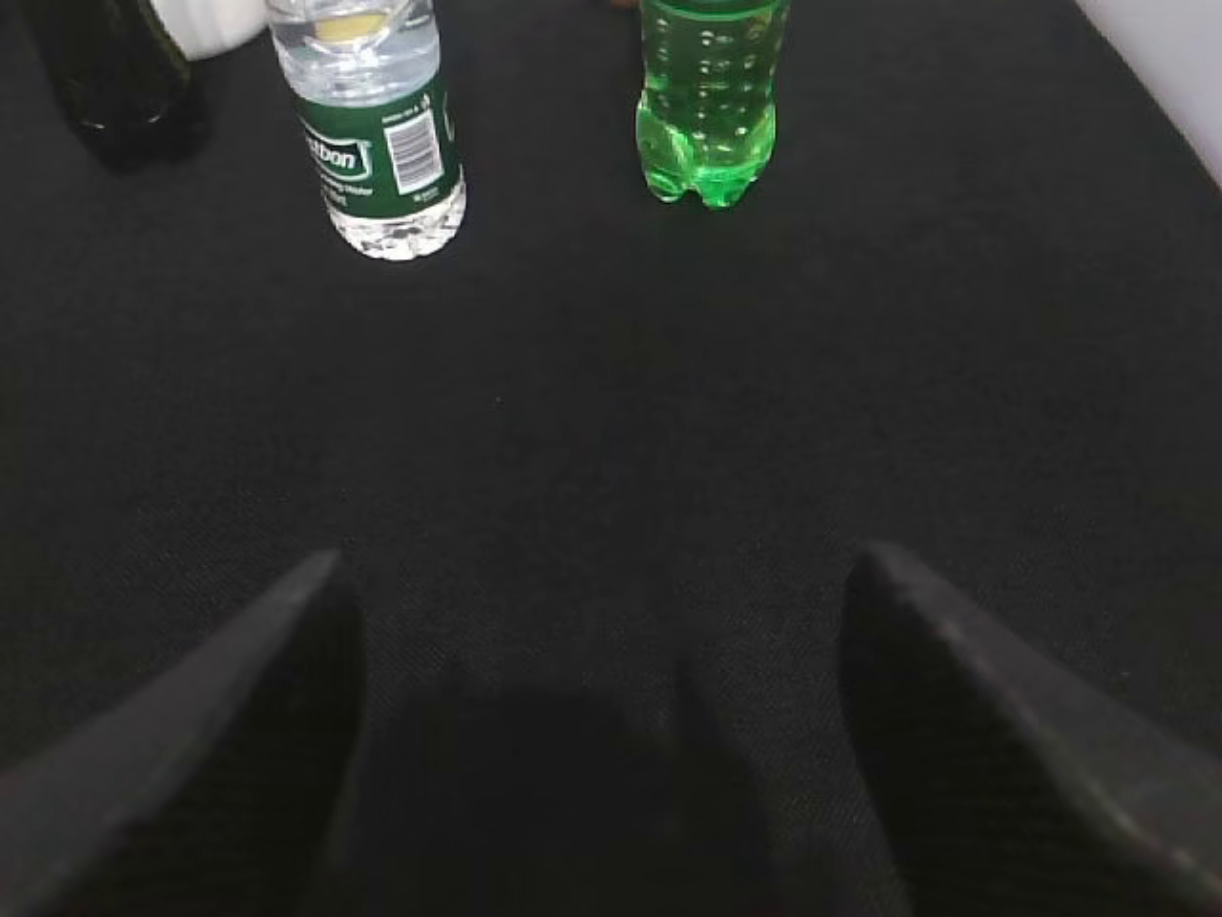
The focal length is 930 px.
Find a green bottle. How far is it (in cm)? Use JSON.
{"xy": [713, 94], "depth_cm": 35.9}
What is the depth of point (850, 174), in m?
0.40
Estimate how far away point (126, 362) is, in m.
0.34
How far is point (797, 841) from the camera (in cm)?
24.5
